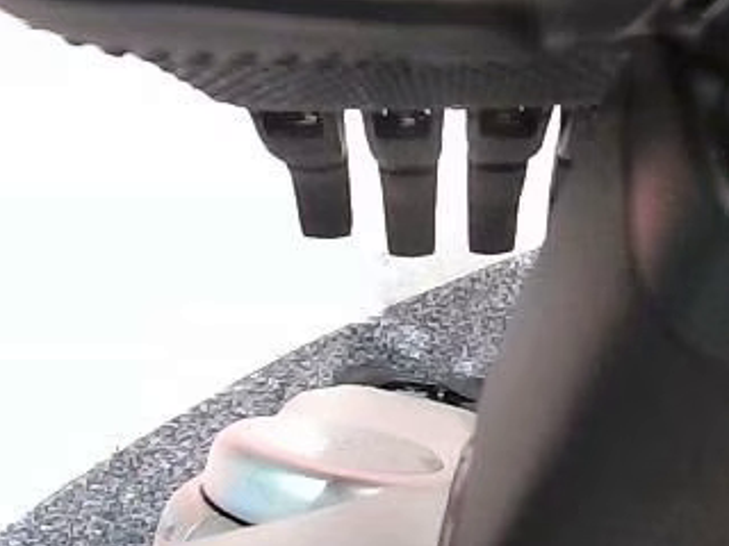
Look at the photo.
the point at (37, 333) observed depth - 560mm
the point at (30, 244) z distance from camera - 572mm
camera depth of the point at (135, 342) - 553mm
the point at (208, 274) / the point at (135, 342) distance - 73mm
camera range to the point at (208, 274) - 556mm
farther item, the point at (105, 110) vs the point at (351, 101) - The point at (105, 110)
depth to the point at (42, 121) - 586mm
